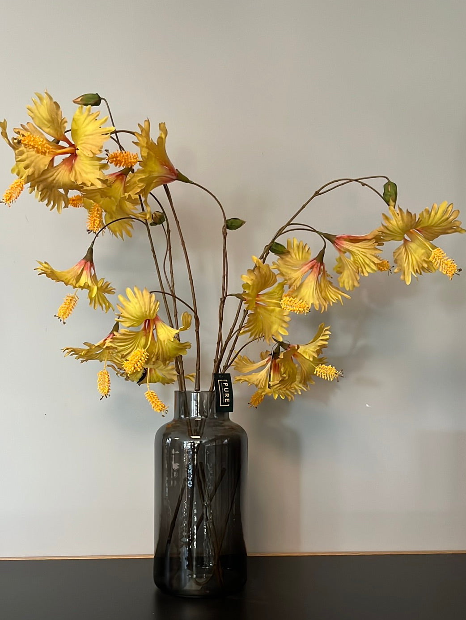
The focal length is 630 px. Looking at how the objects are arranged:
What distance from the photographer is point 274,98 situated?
3.89ft

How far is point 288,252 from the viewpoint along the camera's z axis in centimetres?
96

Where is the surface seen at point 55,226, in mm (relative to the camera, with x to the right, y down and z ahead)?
(-318, -150, 1128)

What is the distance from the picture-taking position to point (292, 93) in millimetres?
1190

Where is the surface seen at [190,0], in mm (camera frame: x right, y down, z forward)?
(-80, -583, 1184)

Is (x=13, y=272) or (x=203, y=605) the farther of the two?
(x=13, y=272)

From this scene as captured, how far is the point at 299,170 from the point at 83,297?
46 cm

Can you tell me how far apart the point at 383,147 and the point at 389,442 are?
56 cm

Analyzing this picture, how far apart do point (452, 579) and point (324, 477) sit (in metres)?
0.26

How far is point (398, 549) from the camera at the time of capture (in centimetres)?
113

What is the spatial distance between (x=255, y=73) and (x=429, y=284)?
0.52m

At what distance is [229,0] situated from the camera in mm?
1188

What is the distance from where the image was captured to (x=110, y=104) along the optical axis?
1151 millimetres

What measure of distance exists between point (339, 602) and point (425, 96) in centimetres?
92

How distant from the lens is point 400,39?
48.0 inches

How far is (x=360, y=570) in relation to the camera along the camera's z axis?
3.36 feet

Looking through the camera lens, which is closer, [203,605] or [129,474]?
[203,605]

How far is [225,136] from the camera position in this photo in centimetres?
117

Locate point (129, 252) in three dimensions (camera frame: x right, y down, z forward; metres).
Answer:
(-0.19, -0.10, 1.14)

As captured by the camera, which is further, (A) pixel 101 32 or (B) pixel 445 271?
(A) pixel 101 32

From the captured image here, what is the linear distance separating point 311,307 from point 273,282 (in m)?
0.30
